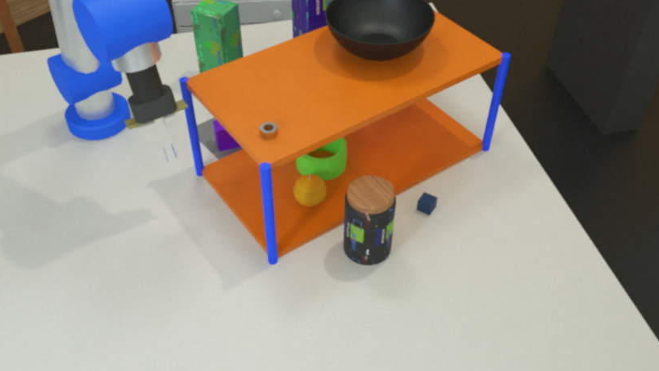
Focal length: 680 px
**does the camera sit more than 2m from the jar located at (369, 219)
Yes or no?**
No.

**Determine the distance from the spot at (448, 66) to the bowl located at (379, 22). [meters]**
0.17m.

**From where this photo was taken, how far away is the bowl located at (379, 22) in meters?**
1.29m.

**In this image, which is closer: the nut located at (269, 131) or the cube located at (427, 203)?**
The nut.

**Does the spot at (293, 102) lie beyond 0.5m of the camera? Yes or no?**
Yes.

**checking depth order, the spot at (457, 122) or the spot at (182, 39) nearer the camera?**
The spot at (457, 122).

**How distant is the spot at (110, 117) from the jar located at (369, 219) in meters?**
0.64m.

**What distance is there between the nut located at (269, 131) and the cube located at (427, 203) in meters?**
0.35m.

